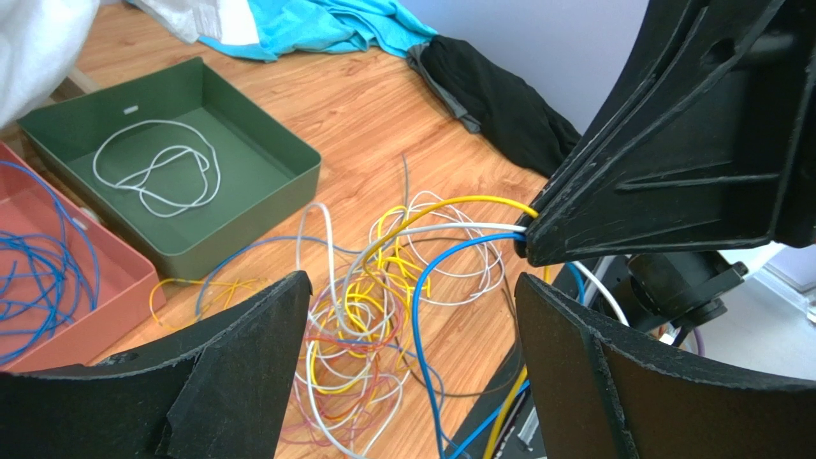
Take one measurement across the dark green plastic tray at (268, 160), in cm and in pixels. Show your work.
Physical span ~ 20.9 cm
Edges: (103, 90), (263, 233)
Span in pixels = sqrt((263 - 103)**2 + (233 - 90)**2) = 215 px
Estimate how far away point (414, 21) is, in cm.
71.0
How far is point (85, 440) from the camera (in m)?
0.052
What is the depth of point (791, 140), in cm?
12.2
